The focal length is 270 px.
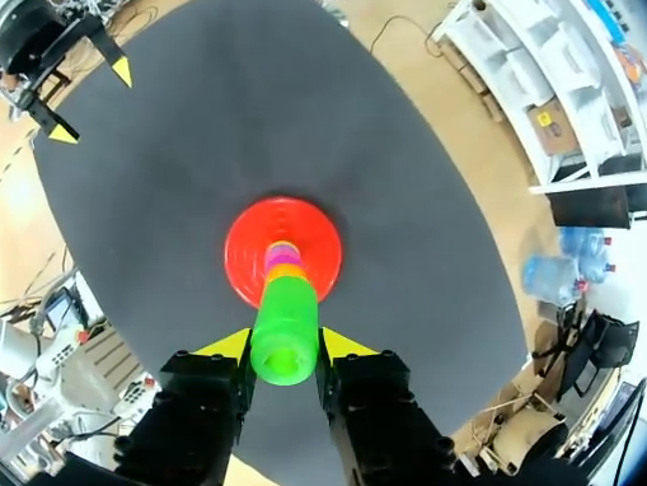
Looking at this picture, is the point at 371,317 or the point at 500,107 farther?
the point at 500,107

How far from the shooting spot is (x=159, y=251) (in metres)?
0.37

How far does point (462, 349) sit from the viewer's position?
0.46m

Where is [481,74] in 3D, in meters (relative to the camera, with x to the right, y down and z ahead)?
(0.890, -0.891, 1.061)

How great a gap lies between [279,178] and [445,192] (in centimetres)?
28.5

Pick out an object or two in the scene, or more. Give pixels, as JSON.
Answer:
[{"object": "green cylinder", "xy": [284, 331]}]

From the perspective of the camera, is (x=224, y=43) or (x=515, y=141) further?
(x=515, y=141)

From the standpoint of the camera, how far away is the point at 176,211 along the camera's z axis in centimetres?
37.0

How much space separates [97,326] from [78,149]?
0.76 meters

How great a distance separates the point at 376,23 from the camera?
1133 mm

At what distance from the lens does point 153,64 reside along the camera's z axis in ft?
1.11

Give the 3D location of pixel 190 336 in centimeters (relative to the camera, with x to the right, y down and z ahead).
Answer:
(-21.6, 15.7, 38.6)

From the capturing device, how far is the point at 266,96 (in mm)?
380

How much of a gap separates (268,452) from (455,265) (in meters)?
0.52

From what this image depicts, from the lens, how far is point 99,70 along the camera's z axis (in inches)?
12.43

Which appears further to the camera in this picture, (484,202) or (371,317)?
(484,202)

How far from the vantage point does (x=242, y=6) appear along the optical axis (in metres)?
0.36

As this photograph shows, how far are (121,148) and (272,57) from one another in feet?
1.01
